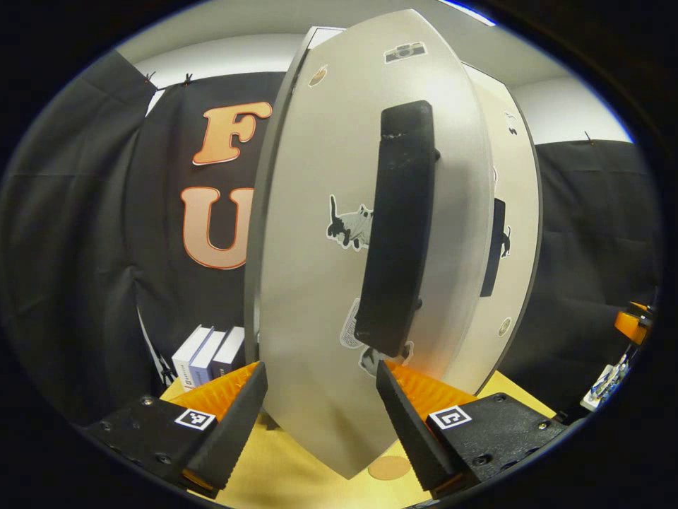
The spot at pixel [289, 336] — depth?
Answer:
Roughly 25.2cm
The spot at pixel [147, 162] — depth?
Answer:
Roughly 55.8cm
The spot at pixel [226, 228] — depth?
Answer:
Roughly 68.5cm
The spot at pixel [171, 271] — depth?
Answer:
Roughly 65.8cm
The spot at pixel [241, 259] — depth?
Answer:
Roughly 70.6cm
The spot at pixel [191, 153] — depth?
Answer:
Roughly 62.3cm
